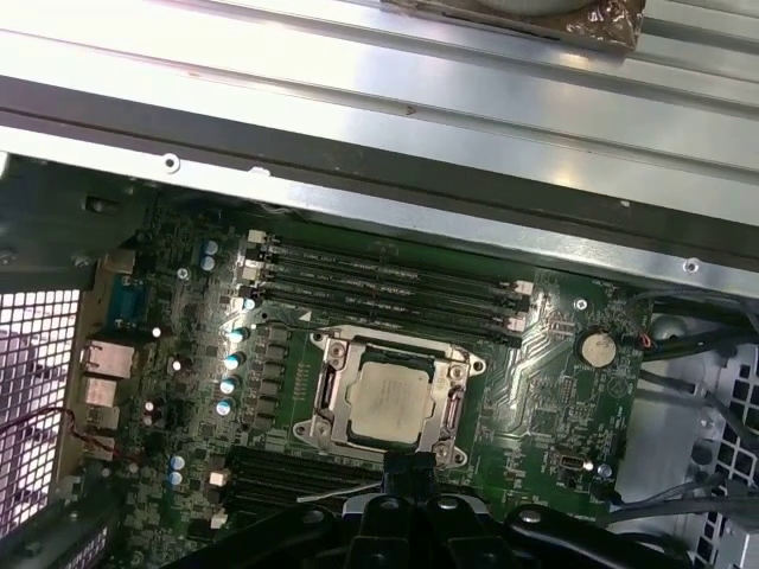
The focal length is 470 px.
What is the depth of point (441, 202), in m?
0.121
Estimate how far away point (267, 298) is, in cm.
26.6
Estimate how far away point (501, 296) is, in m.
0.266
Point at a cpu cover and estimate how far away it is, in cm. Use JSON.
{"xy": [335, 397], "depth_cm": 26.6}
